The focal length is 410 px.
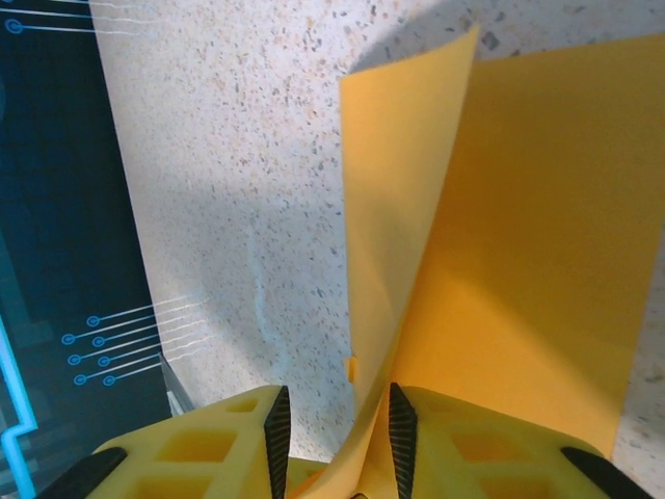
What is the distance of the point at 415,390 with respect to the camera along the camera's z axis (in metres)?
0.084

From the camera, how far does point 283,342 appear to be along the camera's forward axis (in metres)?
0.239

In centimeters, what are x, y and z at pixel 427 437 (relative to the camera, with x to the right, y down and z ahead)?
(1.5, 2.9, 6.5)

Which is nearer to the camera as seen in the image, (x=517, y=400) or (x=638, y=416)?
(x=638, y=416)

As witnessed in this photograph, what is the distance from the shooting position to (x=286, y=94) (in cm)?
17.5

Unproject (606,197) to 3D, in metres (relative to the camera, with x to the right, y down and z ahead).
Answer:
(0.055, -0.011, 0.082)

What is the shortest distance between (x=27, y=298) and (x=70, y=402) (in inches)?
7.40

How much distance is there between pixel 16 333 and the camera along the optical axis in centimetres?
60.4

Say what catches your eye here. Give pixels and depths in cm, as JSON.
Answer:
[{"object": "dark blue printed wall panel", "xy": [52, 208], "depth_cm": 59.9}, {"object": "sheet", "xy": [540, 260], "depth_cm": 9.6}]

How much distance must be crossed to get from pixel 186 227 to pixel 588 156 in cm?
34.0

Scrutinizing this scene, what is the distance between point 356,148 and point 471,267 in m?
0.059

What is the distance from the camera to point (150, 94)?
37.4 centimetres

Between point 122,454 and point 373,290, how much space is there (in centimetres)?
10.5

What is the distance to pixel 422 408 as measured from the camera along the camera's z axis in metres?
0.076

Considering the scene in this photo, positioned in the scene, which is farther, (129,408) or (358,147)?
(129,408)

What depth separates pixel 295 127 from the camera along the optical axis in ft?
0.574

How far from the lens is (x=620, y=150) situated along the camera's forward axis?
78mm

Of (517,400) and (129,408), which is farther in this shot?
(129,408)
